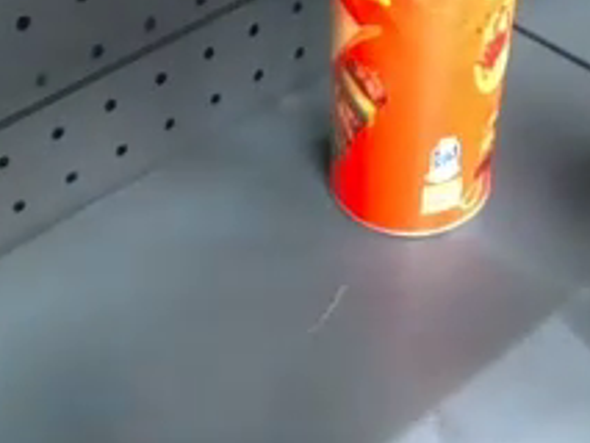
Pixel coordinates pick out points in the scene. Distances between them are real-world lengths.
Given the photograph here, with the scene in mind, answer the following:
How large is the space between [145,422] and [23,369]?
0.051 metres

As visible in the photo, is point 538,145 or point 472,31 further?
point 538,145

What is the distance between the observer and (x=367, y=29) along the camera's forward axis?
306 millimetres

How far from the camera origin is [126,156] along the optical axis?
384 mm

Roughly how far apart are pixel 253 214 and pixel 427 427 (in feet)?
0.384

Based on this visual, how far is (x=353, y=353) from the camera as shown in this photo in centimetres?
32.7

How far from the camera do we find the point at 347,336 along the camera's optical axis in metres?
0.333

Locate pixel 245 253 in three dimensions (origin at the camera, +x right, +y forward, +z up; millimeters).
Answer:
(-20, 362, -13)

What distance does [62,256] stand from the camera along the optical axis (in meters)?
0.363

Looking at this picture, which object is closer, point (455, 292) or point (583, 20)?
point (455, 292)

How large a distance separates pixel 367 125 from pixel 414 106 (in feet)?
0.069

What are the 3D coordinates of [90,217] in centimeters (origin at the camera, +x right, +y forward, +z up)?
(-8.4, 37.7, 0.1)

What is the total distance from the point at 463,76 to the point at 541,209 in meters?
0.084

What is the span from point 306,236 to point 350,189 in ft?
0.083

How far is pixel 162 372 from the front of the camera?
324 millimetres

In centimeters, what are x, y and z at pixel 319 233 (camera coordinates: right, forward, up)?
(0.9, 36.8, -0.5)

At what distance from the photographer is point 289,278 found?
352 millimetres

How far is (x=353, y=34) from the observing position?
31.2cm

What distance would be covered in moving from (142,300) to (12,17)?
0.110 m

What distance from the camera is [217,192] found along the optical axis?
1.263ft
